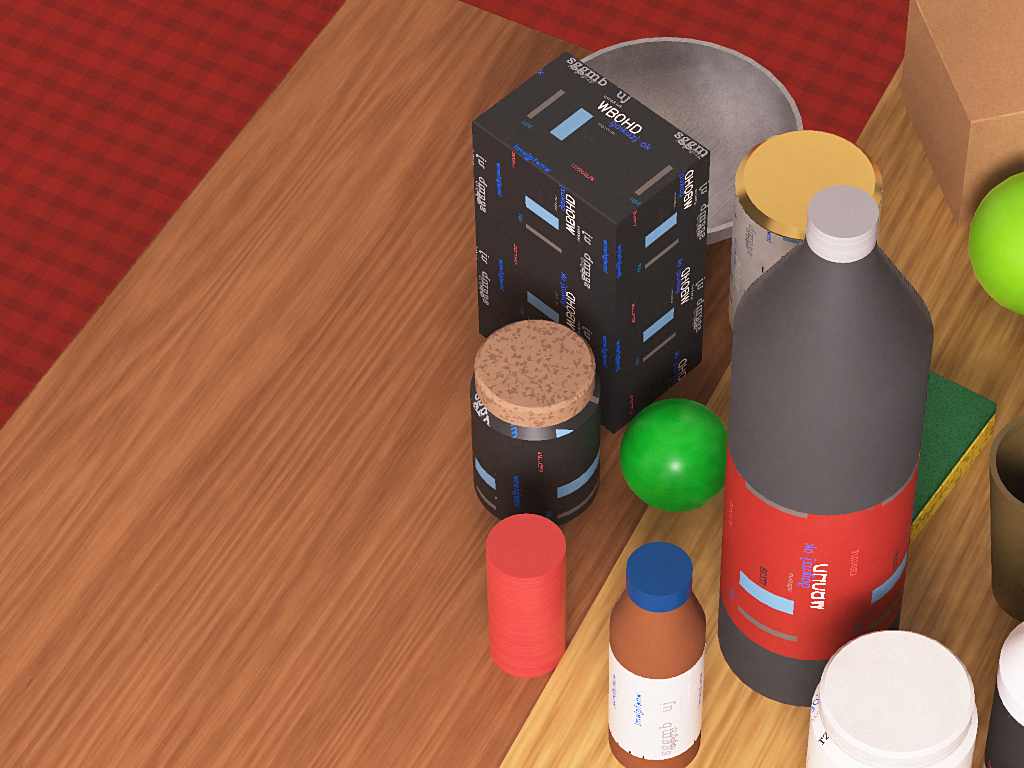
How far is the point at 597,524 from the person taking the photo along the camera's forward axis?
181.2cm

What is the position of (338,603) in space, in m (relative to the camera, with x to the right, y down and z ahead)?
(-0.086, 0.109, 1.784)

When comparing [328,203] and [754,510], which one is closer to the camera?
[754,510]

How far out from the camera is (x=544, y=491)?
70.08 inches

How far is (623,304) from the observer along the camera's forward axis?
5.815 feet

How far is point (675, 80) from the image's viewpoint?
1977 millimetres

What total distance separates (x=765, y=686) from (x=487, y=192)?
28.2 centimetres

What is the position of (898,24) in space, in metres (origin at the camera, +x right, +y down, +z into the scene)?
(0.356, -0.331, 3.323)

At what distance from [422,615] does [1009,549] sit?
0.290 meters

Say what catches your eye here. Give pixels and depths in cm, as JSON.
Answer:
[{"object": "ball", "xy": [675, 455], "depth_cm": 177.1}]

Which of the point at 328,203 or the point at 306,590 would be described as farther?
the point at 328,203

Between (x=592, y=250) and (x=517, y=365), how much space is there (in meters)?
0.067

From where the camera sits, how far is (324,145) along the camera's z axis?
6.484ft

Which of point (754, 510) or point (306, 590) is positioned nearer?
point (754, 510)

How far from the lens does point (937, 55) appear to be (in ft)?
6.231

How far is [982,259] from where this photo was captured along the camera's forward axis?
1857mm

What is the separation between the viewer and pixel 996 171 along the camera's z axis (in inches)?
74.77

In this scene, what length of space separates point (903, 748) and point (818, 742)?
0.044 meters
